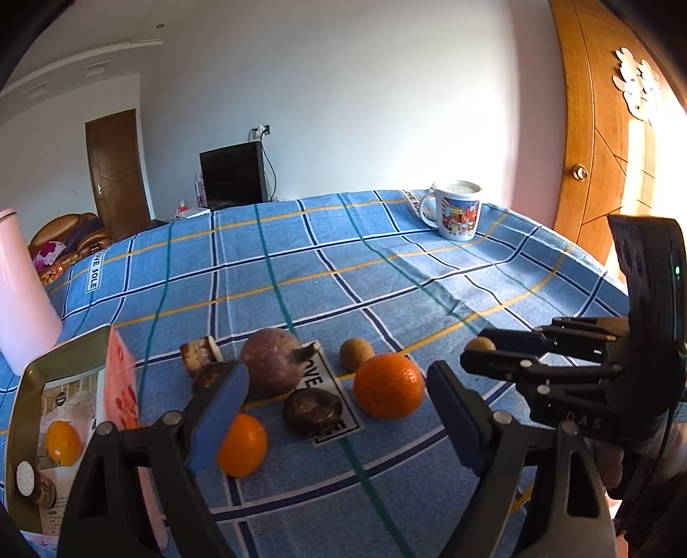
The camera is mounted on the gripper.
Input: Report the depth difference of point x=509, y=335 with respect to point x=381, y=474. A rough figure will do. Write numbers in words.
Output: one inch
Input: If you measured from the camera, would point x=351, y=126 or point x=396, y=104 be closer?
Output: point x=396, y=104
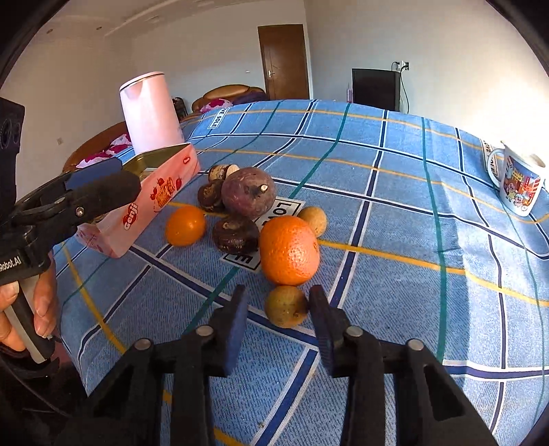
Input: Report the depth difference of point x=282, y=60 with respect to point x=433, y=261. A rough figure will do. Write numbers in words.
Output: one hundred sixteen inches
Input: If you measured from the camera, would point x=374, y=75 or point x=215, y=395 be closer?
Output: point x=215, y=395
